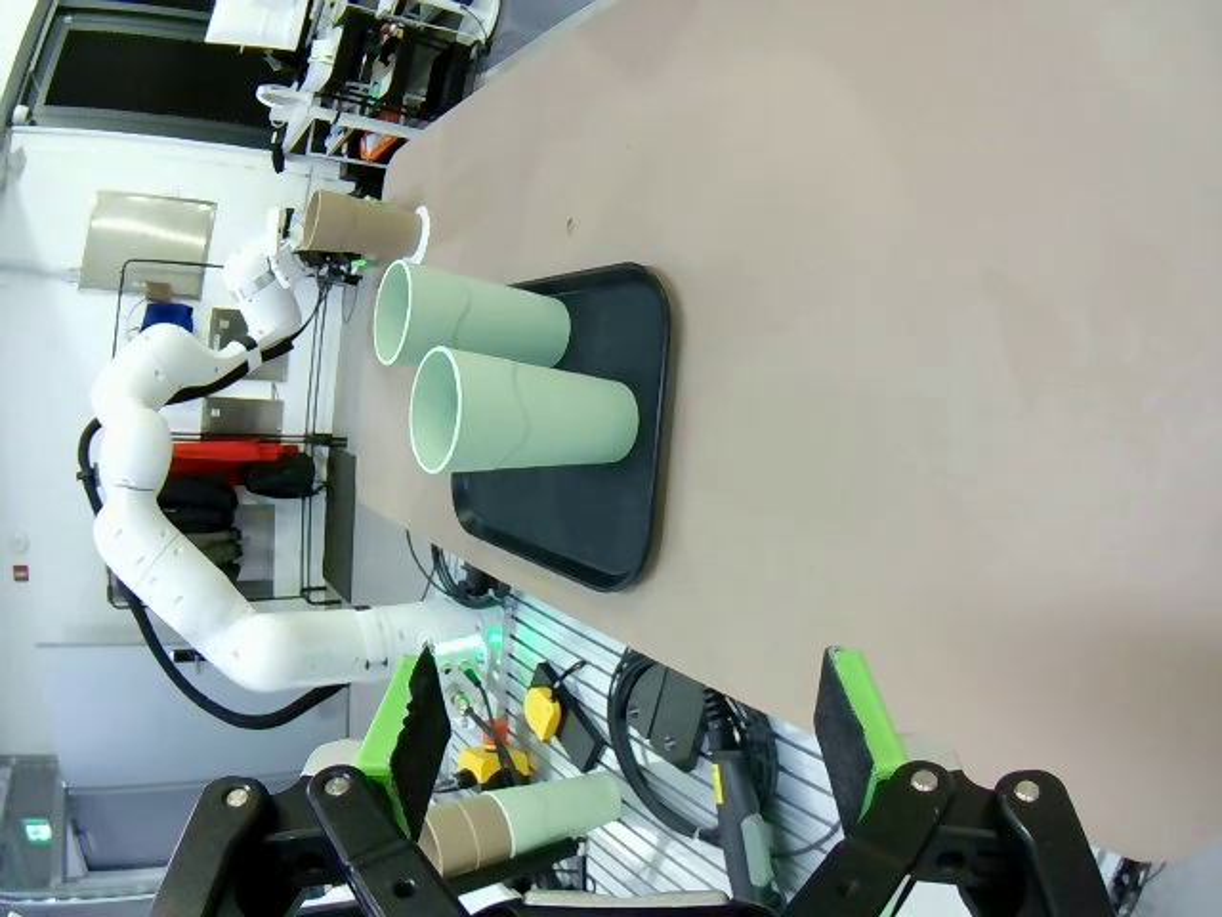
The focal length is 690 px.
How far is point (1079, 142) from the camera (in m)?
0.265
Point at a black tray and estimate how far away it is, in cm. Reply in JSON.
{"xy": [579, 520], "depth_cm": 59.9}
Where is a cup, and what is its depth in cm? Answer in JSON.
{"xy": [485, 411], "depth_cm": 44.1}
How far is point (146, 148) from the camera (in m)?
3.187
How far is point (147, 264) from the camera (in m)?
3.304
